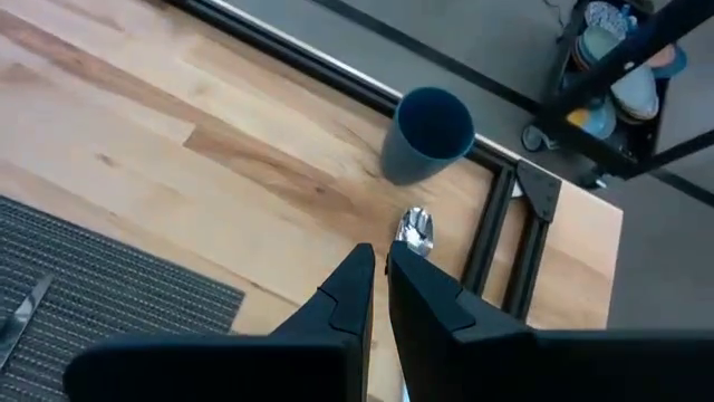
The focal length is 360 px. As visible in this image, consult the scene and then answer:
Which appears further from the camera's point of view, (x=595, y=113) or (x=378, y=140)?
(x=595, y=113)

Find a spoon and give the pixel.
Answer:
[416,231]

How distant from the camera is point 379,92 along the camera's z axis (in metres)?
0.45

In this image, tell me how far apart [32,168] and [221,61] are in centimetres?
22.0

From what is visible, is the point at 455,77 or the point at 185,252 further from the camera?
the point at 455,77

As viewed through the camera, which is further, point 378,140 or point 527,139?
point 527,139

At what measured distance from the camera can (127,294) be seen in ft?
1.10

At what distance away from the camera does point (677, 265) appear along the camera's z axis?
1.57 metres

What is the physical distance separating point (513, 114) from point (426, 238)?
4.834ft

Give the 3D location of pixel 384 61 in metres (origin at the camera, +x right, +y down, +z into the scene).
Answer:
(0.129, -0.607, 1.584)

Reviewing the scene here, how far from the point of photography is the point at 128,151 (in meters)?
0.38

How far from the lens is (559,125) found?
4.527 feet

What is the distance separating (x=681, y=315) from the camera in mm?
1489

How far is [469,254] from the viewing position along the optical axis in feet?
1.38

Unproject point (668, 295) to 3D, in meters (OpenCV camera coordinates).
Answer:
(1.319, 0.396, 1.508)

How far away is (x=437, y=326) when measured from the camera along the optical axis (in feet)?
0.20

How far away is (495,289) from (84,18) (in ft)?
1.85

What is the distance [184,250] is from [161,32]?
10.45 inches
